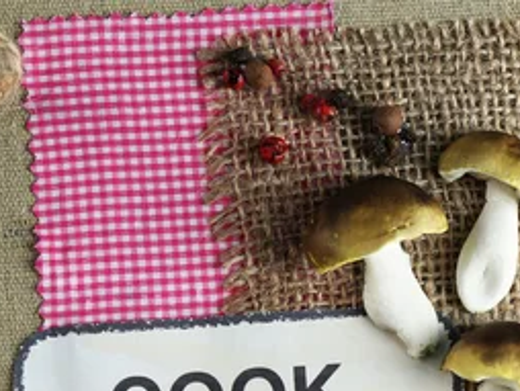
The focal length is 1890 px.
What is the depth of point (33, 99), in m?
0.410
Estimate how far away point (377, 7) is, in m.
0.418
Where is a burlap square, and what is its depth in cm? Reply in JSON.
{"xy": [441, 111], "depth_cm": 41.2}
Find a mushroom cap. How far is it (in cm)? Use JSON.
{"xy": [369, 220], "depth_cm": 39.1}
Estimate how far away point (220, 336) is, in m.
0.406
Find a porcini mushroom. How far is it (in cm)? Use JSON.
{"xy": [498, 209], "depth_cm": 40.5}
